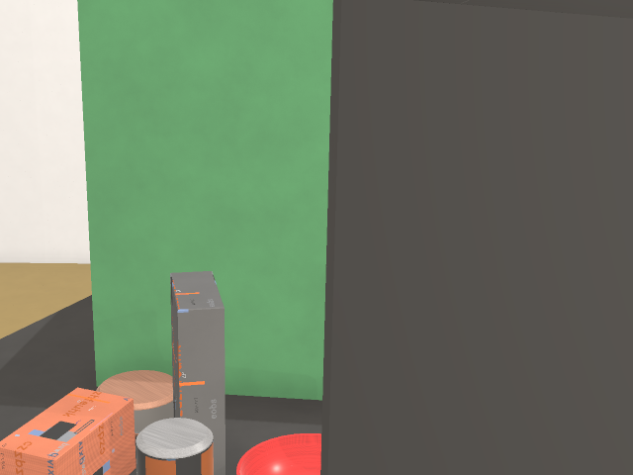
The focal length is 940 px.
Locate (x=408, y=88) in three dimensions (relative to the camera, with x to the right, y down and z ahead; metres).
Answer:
(0.047, -0.075, 0.471)

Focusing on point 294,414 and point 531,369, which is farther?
point 294,414

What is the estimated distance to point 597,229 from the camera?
381mm

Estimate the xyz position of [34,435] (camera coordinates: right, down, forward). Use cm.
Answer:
(-23.2, 16.3, 77.3)

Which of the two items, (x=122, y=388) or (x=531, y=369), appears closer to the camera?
(x=531, y=369)

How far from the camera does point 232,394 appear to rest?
101.0cm

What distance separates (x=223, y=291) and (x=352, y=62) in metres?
0.507

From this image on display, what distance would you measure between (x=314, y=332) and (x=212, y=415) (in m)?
0.208

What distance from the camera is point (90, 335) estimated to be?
3.796 ft

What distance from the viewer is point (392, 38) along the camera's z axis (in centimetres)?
47.6

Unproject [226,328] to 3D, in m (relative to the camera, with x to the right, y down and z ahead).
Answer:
(-0.095, 0.095, 0.989)

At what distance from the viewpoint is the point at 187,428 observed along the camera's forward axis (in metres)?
0.660

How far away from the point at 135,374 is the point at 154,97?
28.5 centimetres

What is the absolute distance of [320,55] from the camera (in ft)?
2.950

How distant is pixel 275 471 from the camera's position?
2.730 feet

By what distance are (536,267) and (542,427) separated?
74 mm

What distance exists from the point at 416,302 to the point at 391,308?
0.078 feet

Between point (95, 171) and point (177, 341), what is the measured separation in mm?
253

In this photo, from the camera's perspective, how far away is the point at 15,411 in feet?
3.167

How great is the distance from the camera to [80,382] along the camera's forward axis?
1.032m
